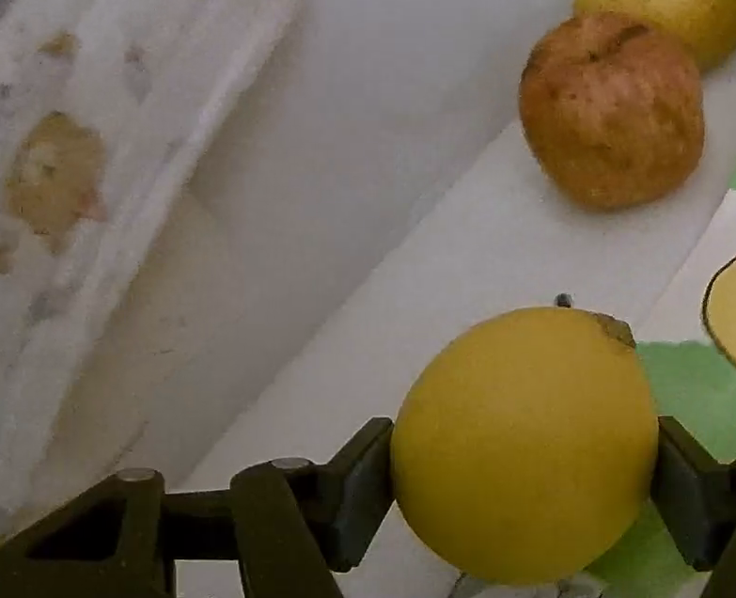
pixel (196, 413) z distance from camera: 25 cm
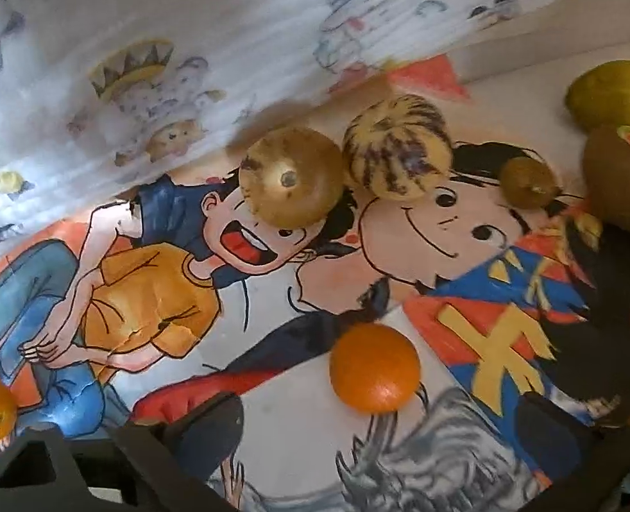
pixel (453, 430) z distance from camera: 16 cm
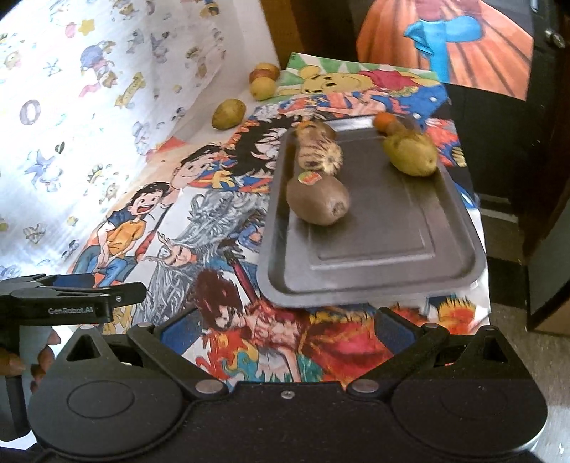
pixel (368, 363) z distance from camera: 17 cm
